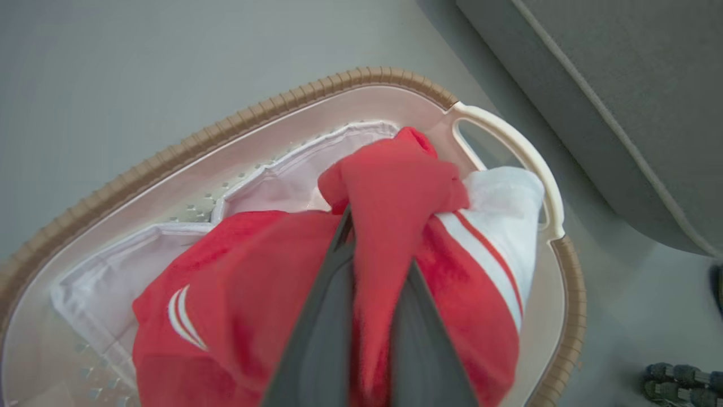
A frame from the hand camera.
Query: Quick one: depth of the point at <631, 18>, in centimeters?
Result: 22.5 centimeters
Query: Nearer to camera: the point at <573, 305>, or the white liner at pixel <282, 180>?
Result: the point at <573, 305>
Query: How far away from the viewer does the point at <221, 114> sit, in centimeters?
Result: 30.0 centimeters
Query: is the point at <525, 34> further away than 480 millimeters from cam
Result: no
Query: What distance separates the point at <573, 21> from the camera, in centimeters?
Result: 26.0 centimeters
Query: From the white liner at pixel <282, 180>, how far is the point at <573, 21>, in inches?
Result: 12.7 inches
